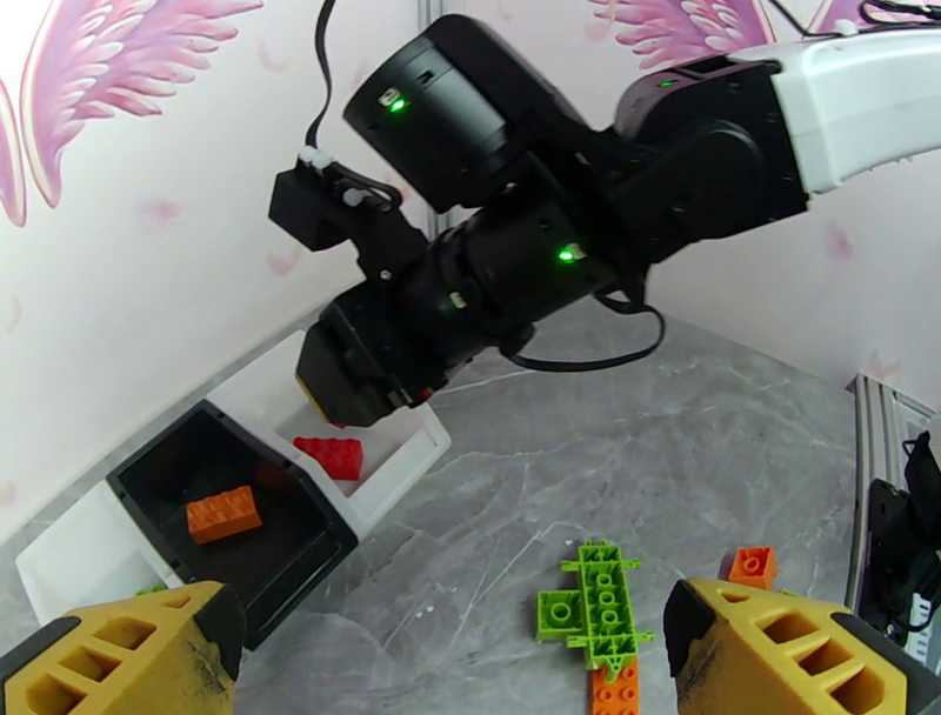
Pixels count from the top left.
(1) If the small green lego at <593, 616> is struck on the side facing away from the orange brick at <756, 565>, which way does it get knocked from the camera's view, left or right?
Solution: right
(2) Would turning the camera to the left make the orange brick at <756, 565> drift toward the edge of the frame?
Solution: yes
(3) Would pushing the orange lego at <224, 515> toward the small green lego at <593, 616> send it rightward in this image?
Solution: yes
